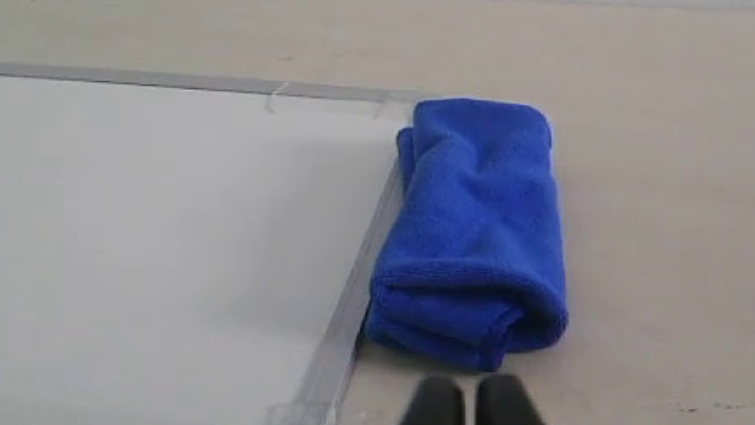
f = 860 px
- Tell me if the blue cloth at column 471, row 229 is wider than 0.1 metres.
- no
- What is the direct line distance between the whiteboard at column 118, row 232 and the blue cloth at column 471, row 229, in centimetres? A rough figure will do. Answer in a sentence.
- Taking depth into account, the whiteboard at column 118, row 232 and the blue cloth at column 471, row 229 are 18 centimetres apart.
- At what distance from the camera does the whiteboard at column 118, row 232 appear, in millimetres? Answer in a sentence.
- From the viewpoint of this photo, the whiteboard at column 118, row 232 is 426 millimetres away.
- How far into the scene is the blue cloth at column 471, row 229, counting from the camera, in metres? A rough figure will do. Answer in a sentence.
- The range from the camera to the blue cloth at column 471, row 229 is 0.38 metres.
